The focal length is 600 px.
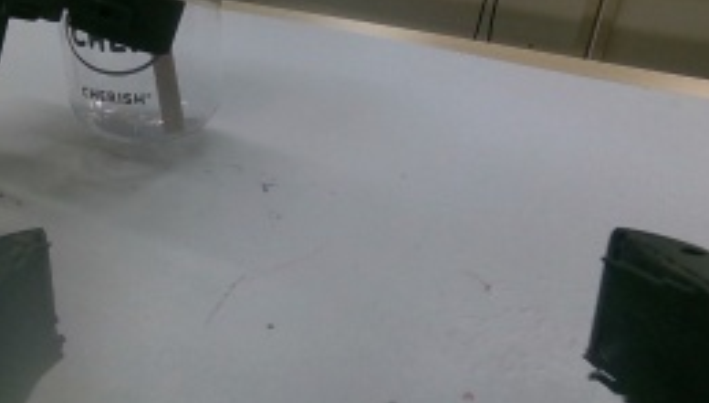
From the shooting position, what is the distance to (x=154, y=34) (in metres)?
0.222

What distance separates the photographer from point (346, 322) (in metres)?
0.195

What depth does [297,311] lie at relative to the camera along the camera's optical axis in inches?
7.78

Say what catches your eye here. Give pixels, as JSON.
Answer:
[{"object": "clear jar", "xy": [130, 78]}]

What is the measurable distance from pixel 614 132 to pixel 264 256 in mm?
206

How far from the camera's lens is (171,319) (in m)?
0.189

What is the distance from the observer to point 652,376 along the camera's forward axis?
0.288 ft

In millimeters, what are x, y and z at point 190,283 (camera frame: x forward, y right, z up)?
(205, -58, -29)

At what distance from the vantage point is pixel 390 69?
1.290 feet

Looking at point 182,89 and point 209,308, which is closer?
point 209,308

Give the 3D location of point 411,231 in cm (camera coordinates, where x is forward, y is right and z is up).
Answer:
(24.2, 2.2, -1.2)

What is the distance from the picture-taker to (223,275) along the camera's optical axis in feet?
0.689

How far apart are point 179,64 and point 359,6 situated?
1.434 meters

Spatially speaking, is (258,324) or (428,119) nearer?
(258,324)

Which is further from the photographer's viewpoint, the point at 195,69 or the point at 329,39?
the point at 329,39

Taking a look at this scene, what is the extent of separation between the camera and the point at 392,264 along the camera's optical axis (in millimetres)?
223

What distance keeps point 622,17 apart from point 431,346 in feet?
4.689
